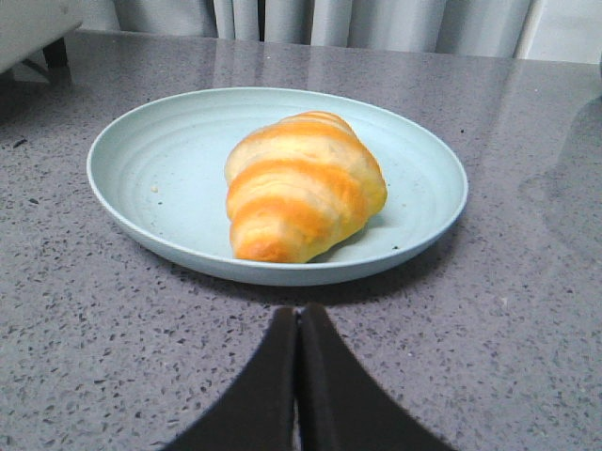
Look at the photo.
the glossy golden-orange bread @ column 303, row 187 to the round pale-green plate @ column 150, row 168 dist: 4.4 inches
point column 325, row 252 to point column 318, row 268 dist: 1.9 inches
point column 367, row 239 to point column 357, row 415 dist: 6.7 inches
point column 248, row 127 to point column 528, row 436 dist: 9.7 inches
